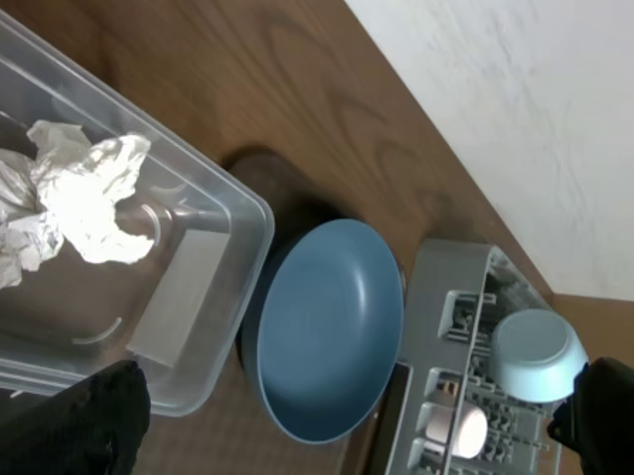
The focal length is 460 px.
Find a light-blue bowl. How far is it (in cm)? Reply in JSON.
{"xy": [321, 330], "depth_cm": 47.3}
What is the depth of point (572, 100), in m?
0.54
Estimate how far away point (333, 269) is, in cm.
48.0
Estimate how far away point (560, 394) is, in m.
0.52
